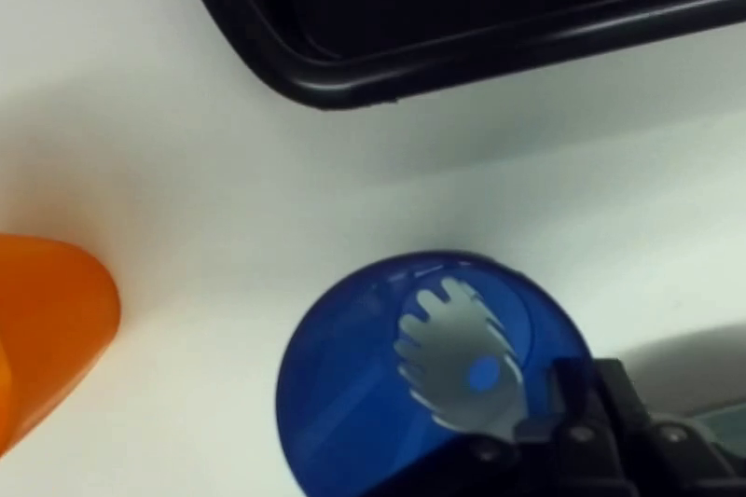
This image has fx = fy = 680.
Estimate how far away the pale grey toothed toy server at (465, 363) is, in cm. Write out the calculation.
True size ≈ 3.2 cm
Edge pixels: (410, 392), (508, 341)
Size in the image = √((508 − 410)² + (392 − 341)²) = 110 px
Depth = focal length × true size / size in the image = 680 × 3.2 / 110 = 19.8 cm
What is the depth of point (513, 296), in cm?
17.9
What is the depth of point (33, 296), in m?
0.21
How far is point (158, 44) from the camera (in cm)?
24.0
